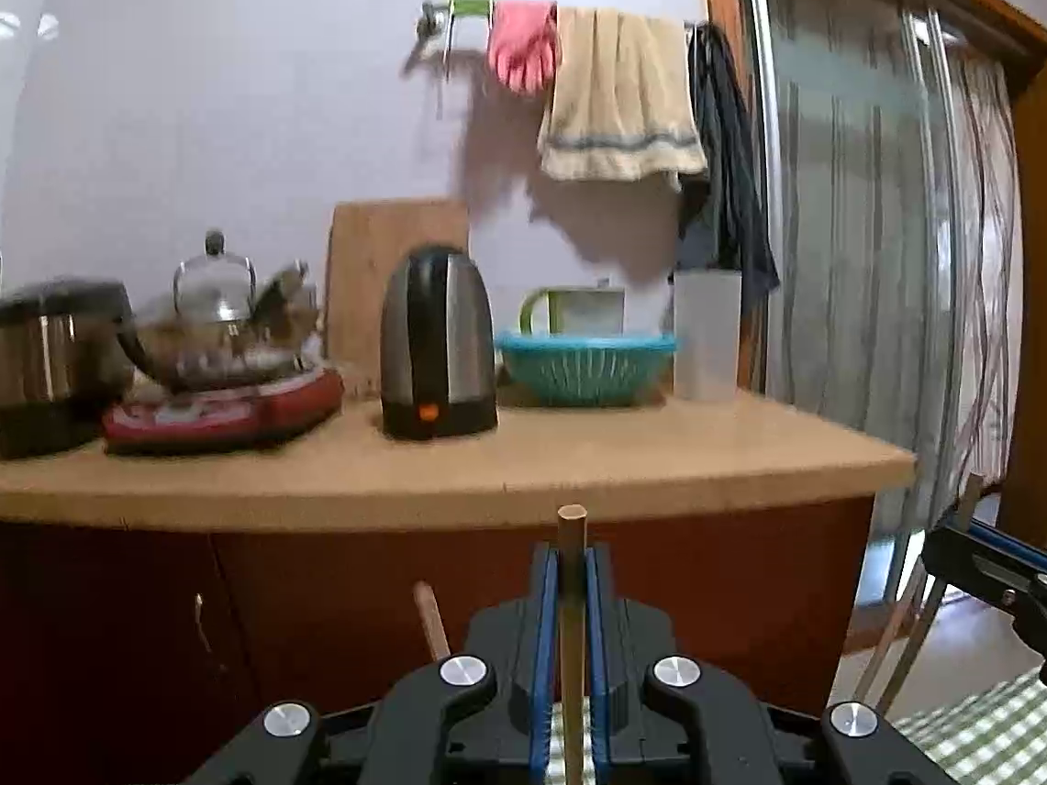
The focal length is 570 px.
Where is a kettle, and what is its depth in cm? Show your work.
Location: (437, 362)
Endpoints: (432, 245), (440, 436)
Apparent span = sqrt((440 - 432)^2 + (436 - 245)^2) = 191 px
Real span ≈ 21.8 cm
Depth = focal length * real span / apparent span = 570 * 21.8 / 191 = 65.1 cm
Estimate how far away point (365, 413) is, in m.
0.802
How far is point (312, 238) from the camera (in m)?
0.937
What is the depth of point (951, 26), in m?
1.221
